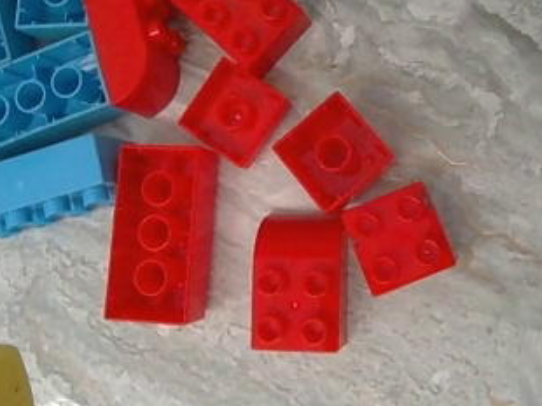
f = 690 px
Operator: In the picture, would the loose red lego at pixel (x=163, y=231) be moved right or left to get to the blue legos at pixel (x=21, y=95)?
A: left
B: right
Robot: A: left
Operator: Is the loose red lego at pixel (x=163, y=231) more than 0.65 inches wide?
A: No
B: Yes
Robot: B: Yes
